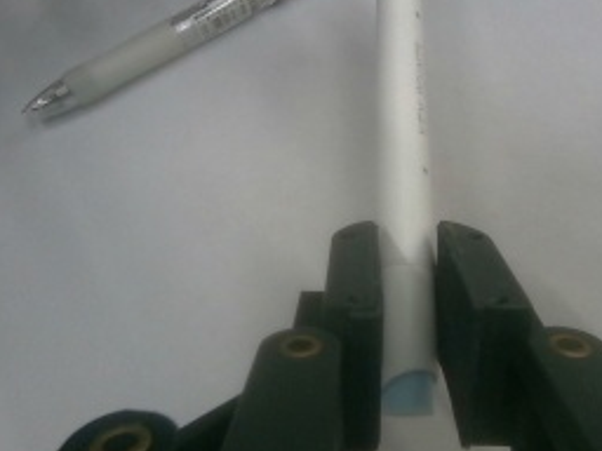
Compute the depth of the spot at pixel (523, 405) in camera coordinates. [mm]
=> 66 mm
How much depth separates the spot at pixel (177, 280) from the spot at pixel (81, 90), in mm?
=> 30 mm
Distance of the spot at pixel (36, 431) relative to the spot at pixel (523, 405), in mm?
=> 115 mm
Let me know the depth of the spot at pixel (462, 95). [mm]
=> 159 mm
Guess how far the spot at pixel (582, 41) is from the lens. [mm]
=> 163 mm
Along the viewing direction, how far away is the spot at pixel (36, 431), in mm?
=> 130 mm
